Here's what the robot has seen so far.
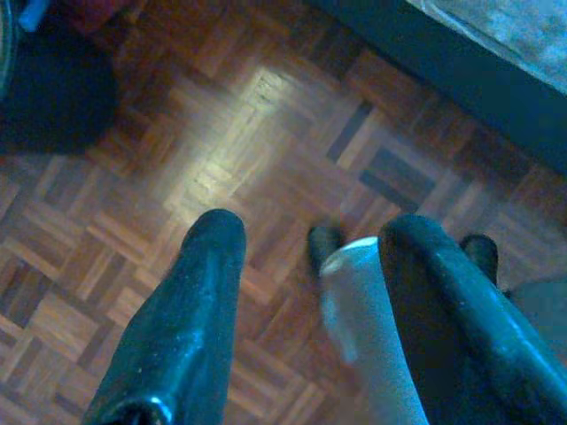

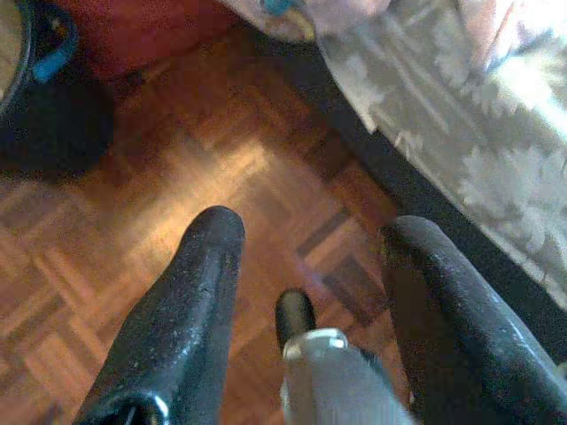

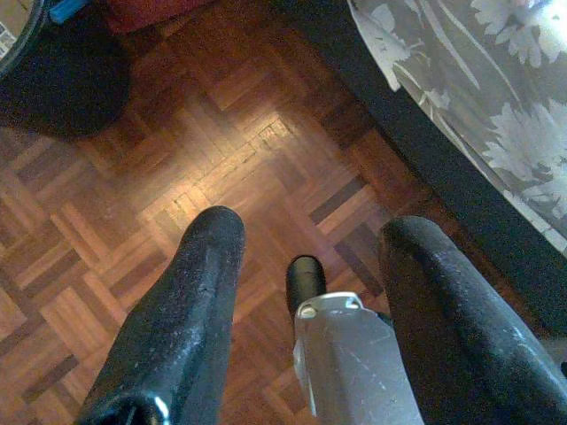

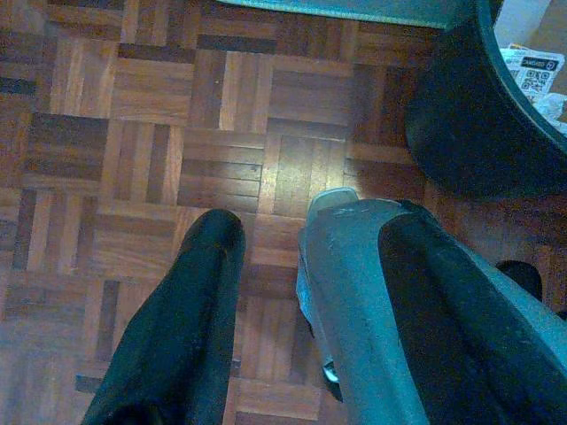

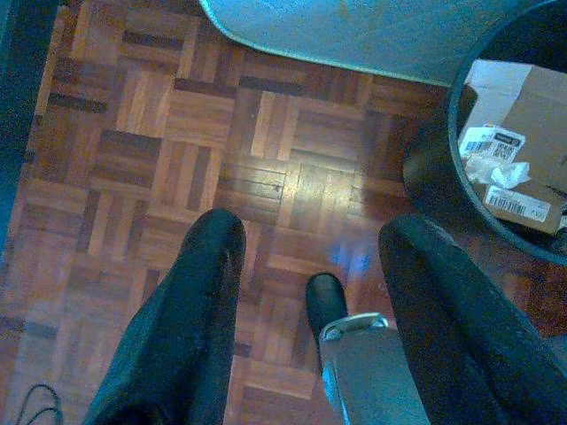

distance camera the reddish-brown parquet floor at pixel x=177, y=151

about 68.9 centimetres

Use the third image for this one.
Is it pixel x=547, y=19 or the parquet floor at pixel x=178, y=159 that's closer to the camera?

pixel x=547, y=19

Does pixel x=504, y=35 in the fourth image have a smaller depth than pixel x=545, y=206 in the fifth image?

yes

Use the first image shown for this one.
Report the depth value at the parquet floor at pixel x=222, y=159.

about 69.0 centimetres

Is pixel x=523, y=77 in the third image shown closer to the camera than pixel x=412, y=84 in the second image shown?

yes

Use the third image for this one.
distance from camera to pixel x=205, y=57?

about 68.1 centimetres

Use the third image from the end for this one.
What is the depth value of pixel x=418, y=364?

about 7.8 centimetres

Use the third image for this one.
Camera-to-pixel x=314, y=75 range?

about 67.3 centimetres

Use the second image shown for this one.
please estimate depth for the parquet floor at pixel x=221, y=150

about 69.1 centimetres

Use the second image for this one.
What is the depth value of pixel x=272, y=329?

about 66.3 centimetres

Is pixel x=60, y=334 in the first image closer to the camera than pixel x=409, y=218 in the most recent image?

no

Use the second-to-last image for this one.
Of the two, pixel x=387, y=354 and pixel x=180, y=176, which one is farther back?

pixel x=180, y=176

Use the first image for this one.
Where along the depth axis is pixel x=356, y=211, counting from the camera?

about 67.6 centimetres

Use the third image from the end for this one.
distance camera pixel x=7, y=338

about 67.1 centimetres

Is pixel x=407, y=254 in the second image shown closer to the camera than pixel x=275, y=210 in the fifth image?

yes

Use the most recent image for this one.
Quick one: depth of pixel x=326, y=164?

about 67.3 centimetres

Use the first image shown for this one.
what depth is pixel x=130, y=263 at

about 73.2 centimetres

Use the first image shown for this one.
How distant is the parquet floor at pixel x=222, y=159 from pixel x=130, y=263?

about 28.7 centimetres

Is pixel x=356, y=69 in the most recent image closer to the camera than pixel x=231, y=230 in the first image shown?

no

